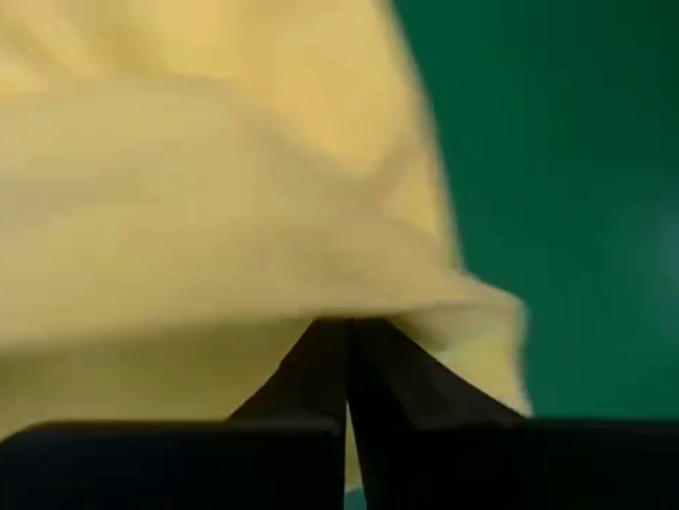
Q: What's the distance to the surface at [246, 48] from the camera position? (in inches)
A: Estimated at 5.5 inches.
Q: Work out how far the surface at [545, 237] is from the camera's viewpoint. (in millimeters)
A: Depth: 164 millimeters.
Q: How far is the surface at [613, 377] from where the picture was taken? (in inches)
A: 6.5 inches from the camera.
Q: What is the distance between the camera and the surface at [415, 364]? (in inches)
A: It's 2.9 inches away.
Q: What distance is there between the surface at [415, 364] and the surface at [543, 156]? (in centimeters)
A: 12.3 centimeters
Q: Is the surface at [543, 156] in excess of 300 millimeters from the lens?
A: no
